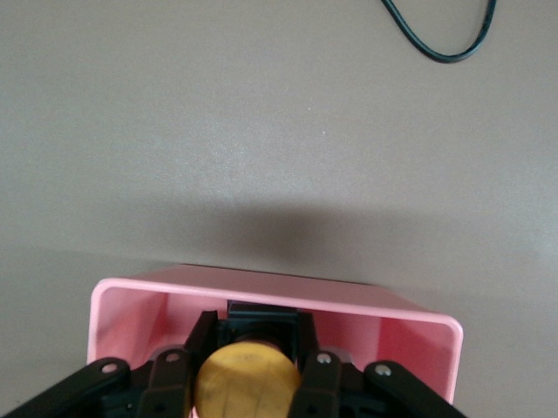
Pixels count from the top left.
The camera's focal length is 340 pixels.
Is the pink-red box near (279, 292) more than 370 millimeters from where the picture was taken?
No.

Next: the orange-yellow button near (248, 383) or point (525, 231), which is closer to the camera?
The orange-yellow button near (248, 383) sits closer.

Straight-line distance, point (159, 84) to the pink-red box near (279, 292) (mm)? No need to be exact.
About 141 millimeters.

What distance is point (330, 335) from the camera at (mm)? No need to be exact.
Its depth is about 206 millimeters.

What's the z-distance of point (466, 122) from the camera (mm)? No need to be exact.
Depth: 203 millimeters.

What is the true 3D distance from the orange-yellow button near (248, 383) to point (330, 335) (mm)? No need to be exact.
roughly 103 millimeters

